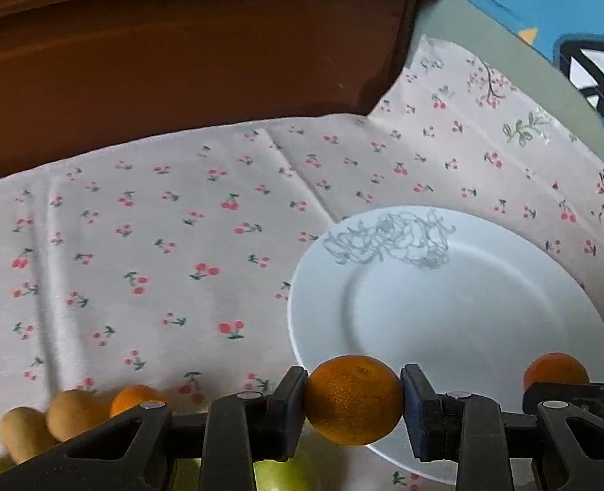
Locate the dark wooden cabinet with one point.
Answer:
[168,62]

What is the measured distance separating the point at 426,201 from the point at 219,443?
30.6 centimetres

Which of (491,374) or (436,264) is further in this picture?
(436,264)

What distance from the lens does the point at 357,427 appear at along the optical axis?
126 millimetres

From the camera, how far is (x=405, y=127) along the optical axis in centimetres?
41.9

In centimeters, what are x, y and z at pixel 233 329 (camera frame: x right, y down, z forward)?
(-3.9, 4.6, 24.2)

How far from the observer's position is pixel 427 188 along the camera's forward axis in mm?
366

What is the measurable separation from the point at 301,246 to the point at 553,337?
18.0 cm

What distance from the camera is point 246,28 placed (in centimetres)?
33.6

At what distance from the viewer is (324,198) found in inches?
13.25

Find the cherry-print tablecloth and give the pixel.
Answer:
(121,228)

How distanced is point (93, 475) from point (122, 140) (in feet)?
1.12

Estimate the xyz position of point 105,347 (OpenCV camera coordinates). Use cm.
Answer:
(-10.9, 5.4, 22.2)

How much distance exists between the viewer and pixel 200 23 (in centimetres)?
31.6

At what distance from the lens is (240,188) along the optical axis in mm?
333

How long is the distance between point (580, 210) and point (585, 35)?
5.31 inches

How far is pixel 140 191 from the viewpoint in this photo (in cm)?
31.7

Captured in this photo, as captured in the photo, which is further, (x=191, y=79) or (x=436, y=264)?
(x=191, y=79)

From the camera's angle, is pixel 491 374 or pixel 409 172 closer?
pixel 491 374
